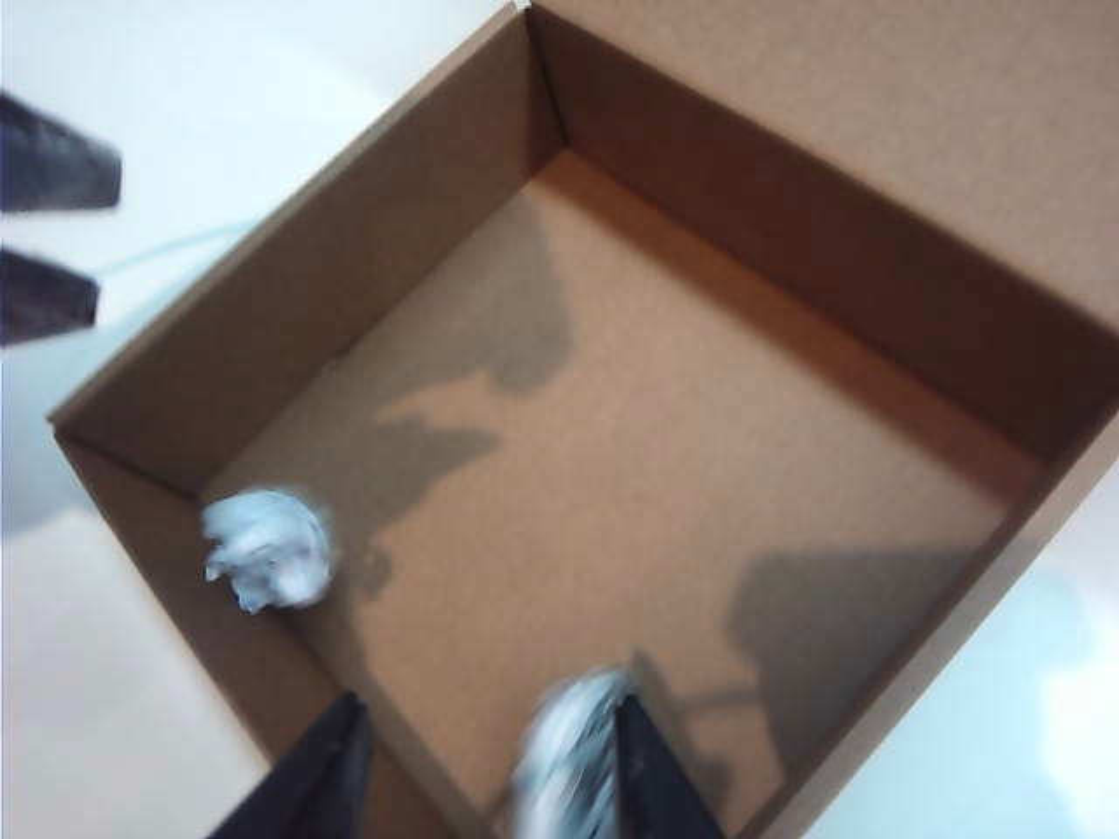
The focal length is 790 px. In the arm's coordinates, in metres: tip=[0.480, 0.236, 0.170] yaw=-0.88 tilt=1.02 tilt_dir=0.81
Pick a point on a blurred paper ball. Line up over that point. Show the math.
Blurred paper ball: pixel (569, 755)
Where the gripper would land: (614, 771)
Offset right in the image: about -0.010 m
Offset up in the image: about 0.002 m
Image right, in the arm's axes = (cos(yaw), sin(yaw)) = (cos(-0.88), sin(-0.88)) = (0.637, -0.771)
Image up, in the arm's axes = (-sin(yaw), cos(yaw)) = (0.771, 0.637)
Move = offset right * image right + offset up * image up = -0.010 * (0.637, -0.771) + 0.002 * (0.771, 0.637) = (-0.005, 0.009) m
New position = tip + move = (0.480, 0.236) + (-0.005, 0.009) = (0.475, 0.245) m
Length of the move = sqrt((-0.005)^2 + 0.009^2) = 0.010 m
Lined up to begin with (within 0.02 m)? 0.010 < 0.02, so yes
